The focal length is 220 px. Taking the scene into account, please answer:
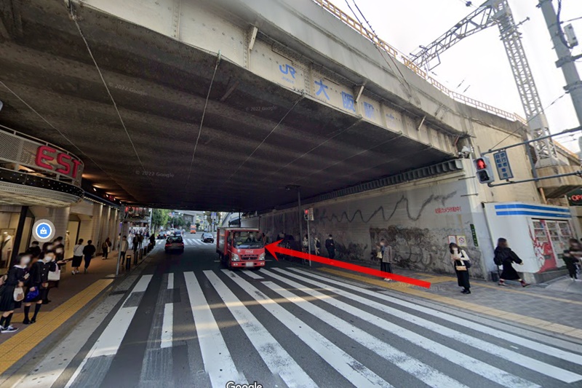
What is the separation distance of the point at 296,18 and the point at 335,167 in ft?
26.8

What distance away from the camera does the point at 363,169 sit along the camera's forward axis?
1398 cm

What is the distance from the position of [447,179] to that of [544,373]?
1039cm

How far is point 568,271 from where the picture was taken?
10.3m

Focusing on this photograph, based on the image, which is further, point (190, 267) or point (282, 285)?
point (190, 267)

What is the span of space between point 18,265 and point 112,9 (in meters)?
6.10

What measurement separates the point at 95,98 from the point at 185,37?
11.9 feet

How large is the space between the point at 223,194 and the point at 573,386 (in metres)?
22.0

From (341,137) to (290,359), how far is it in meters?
8.02

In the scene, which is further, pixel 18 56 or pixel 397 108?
pixel 397 108

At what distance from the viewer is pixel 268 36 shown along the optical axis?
20.5ft

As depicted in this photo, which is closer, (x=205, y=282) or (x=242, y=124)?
(x=242, y=124)

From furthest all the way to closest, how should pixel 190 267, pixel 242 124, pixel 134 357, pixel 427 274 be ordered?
pixel 190 267 → pixel 427 274 → pixel 242 124 → pixel 134 357

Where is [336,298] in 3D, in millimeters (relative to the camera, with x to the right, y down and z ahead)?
(1602, 3690, 7770)

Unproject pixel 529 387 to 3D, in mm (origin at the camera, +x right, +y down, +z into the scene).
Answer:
(3536, 2863, 3264)

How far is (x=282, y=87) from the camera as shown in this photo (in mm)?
6430

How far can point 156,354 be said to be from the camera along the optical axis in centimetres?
412

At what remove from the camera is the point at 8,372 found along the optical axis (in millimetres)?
3619

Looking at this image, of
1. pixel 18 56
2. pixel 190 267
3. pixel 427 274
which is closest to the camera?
pixel 18 56

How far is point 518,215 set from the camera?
10.3m

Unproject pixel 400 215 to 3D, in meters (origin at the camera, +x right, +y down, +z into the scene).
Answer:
(7.12, 1.42, 14.35)

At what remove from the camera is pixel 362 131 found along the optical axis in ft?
29.6

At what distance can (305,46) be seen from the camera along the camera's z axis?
6551 millimetres
